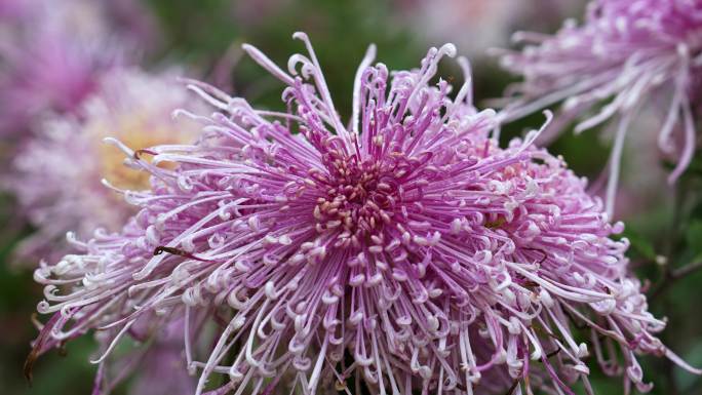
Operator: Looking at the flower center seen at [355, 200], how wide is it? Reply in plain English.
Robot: To fit around the flower center seen at [355, 200], the fingers should spread 2.3 cm.
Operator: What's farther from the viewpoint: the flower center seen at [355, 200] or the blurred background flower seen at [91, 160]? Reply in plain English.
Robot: Of the two, the flower center seen at [355, 200] and the blurred background flower seen at [91, 160], the farther is the blurred background flower.
